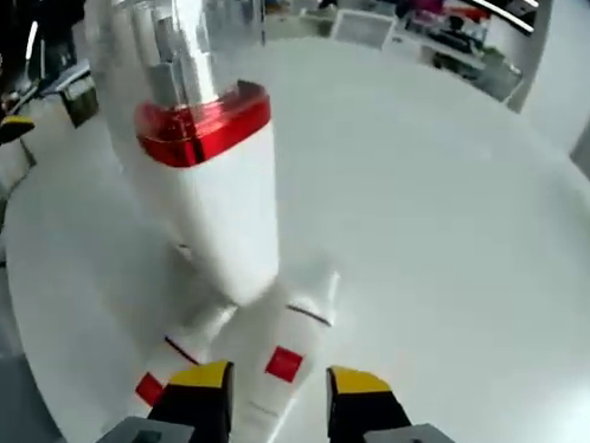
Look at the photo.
> Is pixel column 179, row 111 less than 10 centimetres from the camera?
yes
> What's farther from the viewpoint: pixel column 273, row 419 or pixel column 319, row 334?
pixel column 319, row 334
> Relative to the camera, is pixel column 299, row 77 nearer than pixel column 236, row 213?
no
> How far is pixel column 449, row 417 from me, looking through this camera?
10.5 centimetres
> Could you check if pixel column 290, row 278 is closer to the camera than 8.3 centimetres?
no
> Taking depth into account, what's the distance between pixel column 299, row 77 and pixel column 273, row 419?
51.2 centimetres
